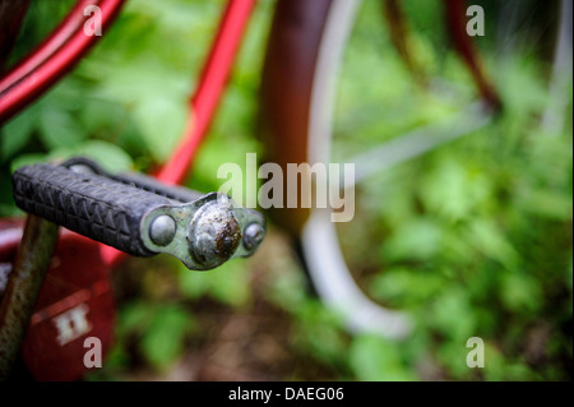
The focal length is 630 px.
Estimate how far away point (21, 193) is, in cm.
29.0
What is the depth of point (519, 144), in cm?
67.8
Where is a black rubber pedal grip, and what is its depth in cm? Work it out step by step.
Pixel: (87, 204)
Opposite edges: (13, 180), (140, 221)
Span in the image = √((140 - 13)² + (221 - 180)²) = 133 px
Real span ≈ 5.7 cm
Distance = focal length · real span / span in the image = 630 · 5.7 / 133 = 27.0 cm
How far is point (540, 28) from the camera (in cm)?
79.2
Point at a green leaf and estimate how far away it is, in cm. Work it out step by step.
Pixel: (166, 336)
Opposite edges: (152, 365), (180, 308)
Span in the image = √((180 - 152)² + (365 - 308)²) = 64 px
Real span ≈ 5.9 cm
Distance = focal length · real span / span in the image = 630 · 5.9 / 64 = 58.1 cm
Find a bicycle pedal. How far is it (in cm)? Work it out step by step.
Pixel: (138, 212)
Opposite edges: (13, 181), (260, 240)
Span in the image = √((260 - 13)² + (240 - 181)²) = 254 px
Real span ≈ 10.7 cm
Distance = focal length · real span / span in the image = 630 · 10.7 / 254 = 26.5 cm
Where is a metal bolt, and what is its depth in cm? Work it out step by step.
Pixel: (213, 235)
Opposite edges: (206, 268), (221, 206)
Span in the image = √((221 - 206)² + (268 - 206)²) = 64 px
Real span ≈ 2.7 cm
Distance = focal length · real span / span in the image = 630 · 2.7 / 64 = 26.6 cm
